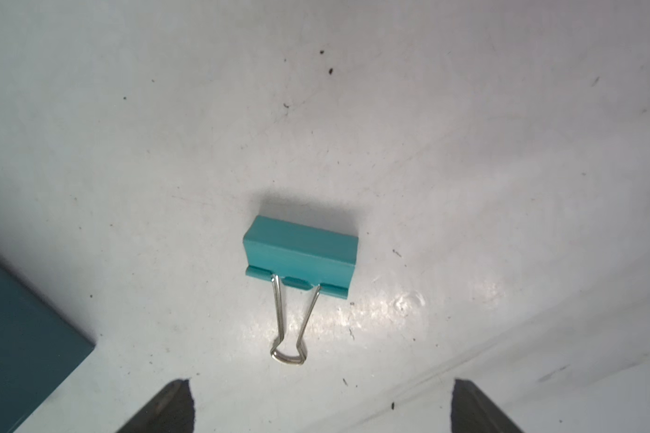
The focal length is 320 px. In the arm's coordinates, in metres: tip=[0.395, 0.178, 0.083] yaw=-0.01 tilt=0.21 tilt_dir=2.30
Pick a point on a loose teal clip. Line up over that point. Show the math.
Loose teal clip: pixel (301, 249)
Going straight down, the gripper lands at: (341, 295)
Offset right in the picture ~ -0.018 m
Offset up in the picture ~ 0.023 m
Picture right, in the arm's axes = (cos(yaw), sin(yaw)) = (cos(-0.01), sin(-0.01)) = (1.000, -0.010)
Picture up, in the arm's axes = (-sin(yaw), cos(yaw)) = (0.010, 1.000)
Move = offset right * picture right + offset up * picture up = -0.018 * (1.000, -0.010) + 0.023 * (0.010, 1.000) = (-0.018, 0.023) m
Target = tip + move = (0.395, 0.178) + (-0.018, 0.023) = (0.377, 0.201) m
Length of the move = sqrt((-0.018)**2 + 0.023**2) = 0.029 m
Lined up to begin with (within 0.02 m)? 0.029 >= 0.02, so no
